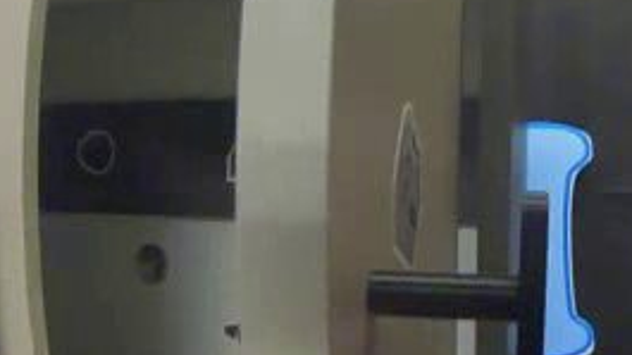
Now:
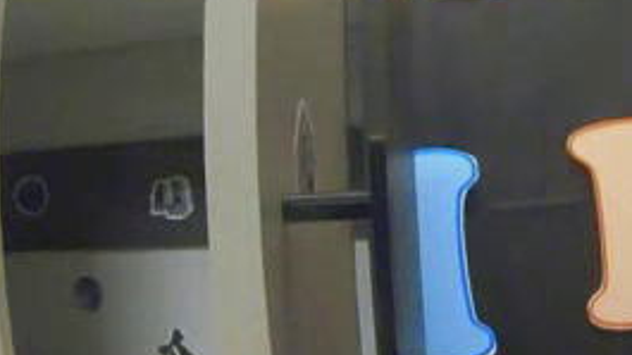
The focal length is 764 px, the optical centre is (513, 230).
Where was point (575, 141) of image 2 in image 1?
out of view
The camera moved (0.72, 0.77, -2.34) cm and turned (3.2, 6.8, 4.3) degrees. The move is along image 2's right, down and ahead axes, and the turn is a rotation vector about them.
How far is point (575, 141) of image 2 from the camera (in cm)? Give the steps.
Same point in image 1: out of view, so can't triangulate
Depth by eye ≈ 107.1 cm
